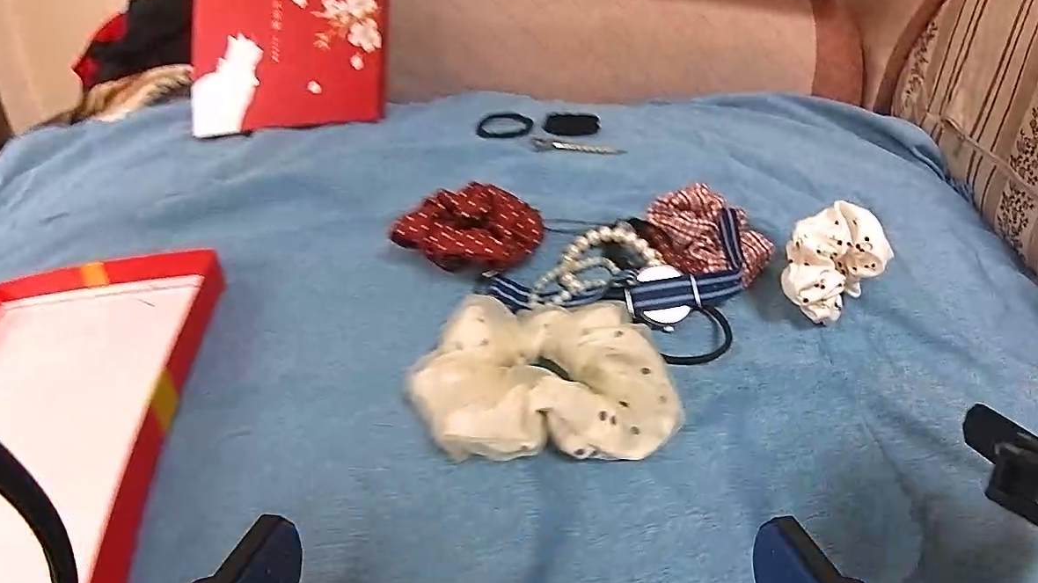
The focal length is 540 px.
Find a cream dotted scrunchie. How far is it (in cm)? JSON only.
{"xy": [545, 389], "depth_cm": 24.5}
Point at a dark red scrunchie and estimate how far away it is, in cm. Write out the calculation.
Location: (466, 222)
Edge pixels: (391, 228), (543, 225)
Span in the image = sqrt((543 - 391)^2 + (228 - 225)^2) = 152 px
Actual span ≈ 9.5 cm
Depth = focal length * actual span / span in the image = 540 * 9.5 / 152 = 33.8 cm
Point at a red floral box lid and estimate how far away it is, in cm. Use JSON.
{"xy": [295, 25], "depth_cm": 45.8}
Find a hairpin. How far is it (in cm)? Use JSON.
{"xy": [579, 148], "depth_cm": 47.0}
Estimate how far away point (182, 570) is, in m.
0.205
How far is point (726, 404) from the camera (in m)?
0.283
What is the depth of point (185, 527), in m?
0.220
